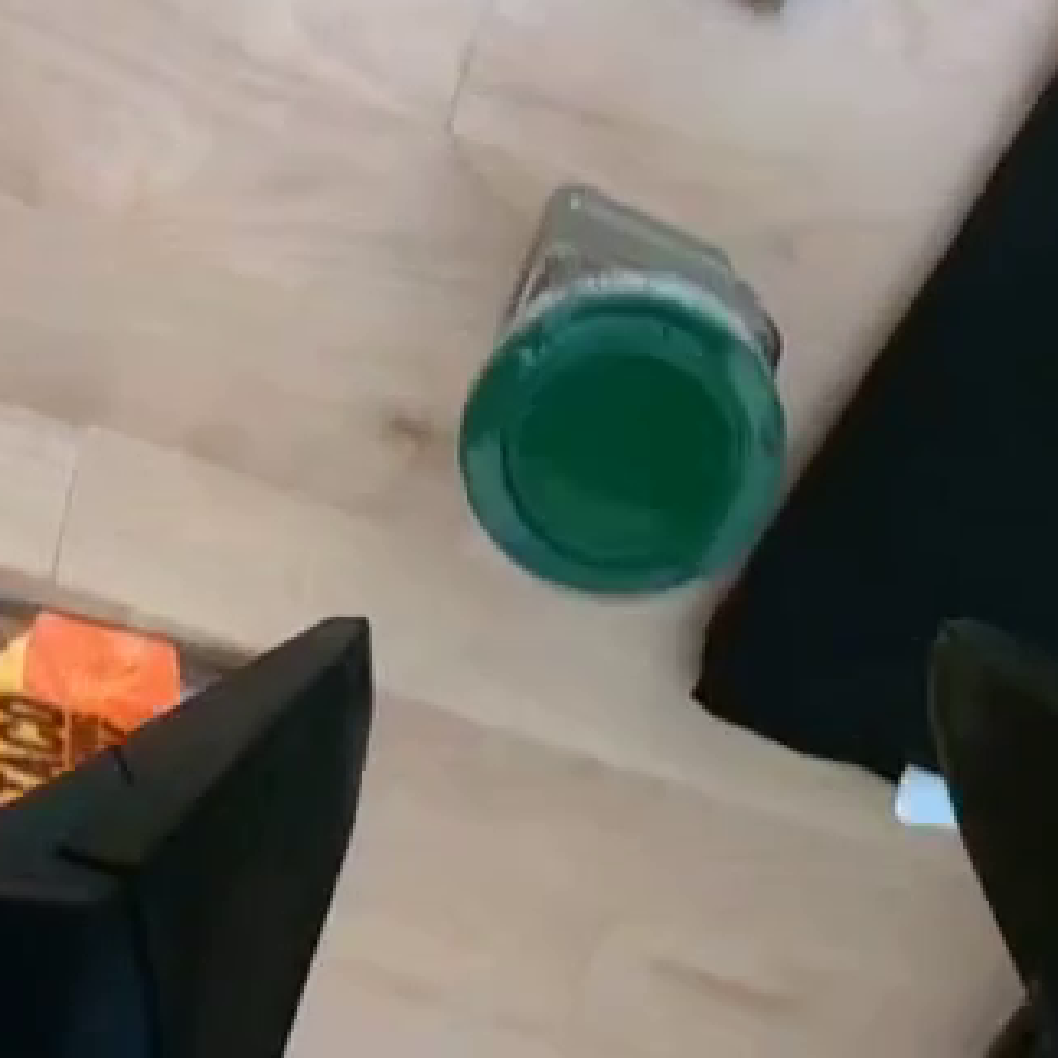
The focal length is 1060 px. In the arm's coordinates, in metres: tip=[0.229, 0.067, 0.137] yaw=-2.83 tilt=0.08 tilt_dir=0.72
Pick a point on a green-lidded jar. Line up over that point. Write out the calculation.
Green-lidded jar: pixel (622, 435)
Where the gripper would land: (650, 502)
Gap right in the picture ≈ -0.005 m
Gap up in the picture ≈ 0.009 m
Picture right, in the arm's axes = (cos(yaw), sin(yaw)) = (cos(-2.83), sin(-2.83)) = (-0.952, -0.307)
Picture up, in the arm's axes = (-sin(yaw), cos(yaw)) = (0.307, -0.952)
Move = gap right × picture right + gap up × picture up = -0.005 × (-0.952, -0.307) + 0.009 × (0.307, -0.952) = (0.008, -0.007) m
Target = tip + move = (0.229, 0.067) + (0.008, -0.007) = (0.237, 0.060) m
Length of the move = √(0.008² + (-0.007)²) = 0.011 m
Lined up to begin with (within 0.02 m)? 0.011 < 0.02, so yes
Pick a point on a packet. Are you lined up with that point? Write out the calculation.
Packet: pixel (17, 687)
Where the gripper would land: (650, 502)
Gap right in the picture ≈ -0.162 m
Gap up in the picture ≈ -0.099 m
Picture right, in the arm's axes = (cos(yaw), sin(yaw)) = (cos(-2.83), sin(-2.83)) = (-0.952, -0.307)
Picture up, in the arm's axes = (-sin(yaw), cos(yaw)) = (0.307, -0.952)
Move = gap right × picture right + gap up × picture up = -0.162 × (-0.952, -0.307) + (-0.099) × (0.307, -0.952) = (0.124, 0.144) m
Target = tip + move = (0.229, 0.067) + (0.124, 0.144) = (0.353, 0.211) m
Length of the move = √(0.124² + 0.144²) = 0.190 m
Lined up (within 0.02 m)? 0.190 ≥ 0.02, so no
